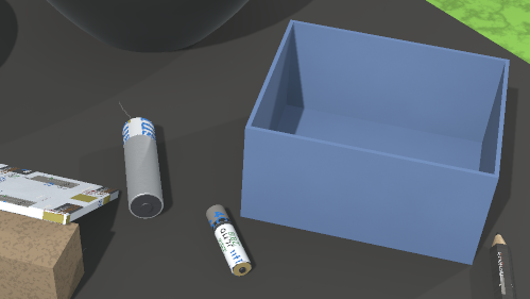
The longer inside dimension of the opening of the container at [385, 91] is 122 mm.
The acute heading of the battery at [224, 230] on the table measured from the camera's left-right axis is 70 deg.
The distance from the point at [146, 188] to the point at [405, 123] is 171 mm.
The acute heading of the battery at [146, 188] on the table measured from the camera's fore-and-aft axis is 12 deg.
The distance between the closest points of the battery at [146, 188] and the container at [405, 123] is 41 mm.
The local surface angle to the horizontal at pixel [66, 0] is 63 deg.
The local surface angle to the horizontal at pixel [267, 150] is 90 deg.
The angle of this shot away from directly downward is 50 deg.
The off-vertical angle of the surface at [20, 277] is 0 deg.
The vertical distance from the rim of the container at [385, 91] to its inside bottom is 59 mm.
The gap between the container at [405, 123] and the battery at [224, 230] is 9 mm.
